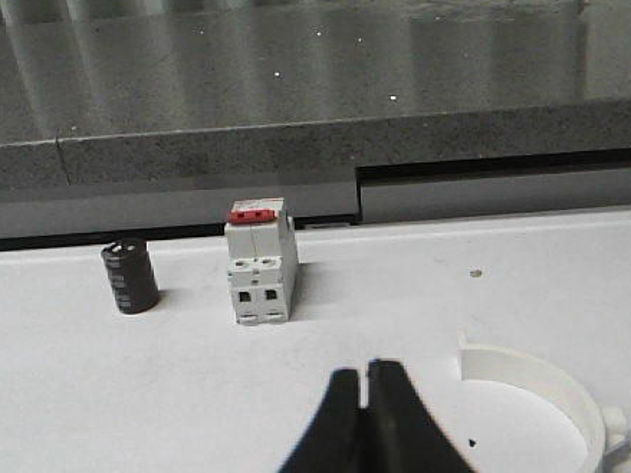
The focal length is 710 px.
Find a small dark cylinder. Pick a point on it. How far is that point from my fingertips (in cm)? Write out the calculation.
Where the fingertips would meet: pixel (378, 420), depth ≈ 11.7 cm
Small dark cylinder: pixel (127, 260), depth ≈ 48.1 cm
Forward = object depth − fingertip depth = 48.1 − 11.7 = 36.4 cm
Right of the fingertips ≈ -16.1 cm
Down from the fingertips ≈ -0.9 cm
Total distance = √(forward² + right² + down²) = √(36.4² + (-16.1)² + (-0.9)²) = 39.8 cm
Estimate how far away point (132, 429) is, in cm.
39.3
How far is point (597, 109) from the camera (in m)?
0.526
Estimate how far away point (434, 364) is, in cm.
42.0
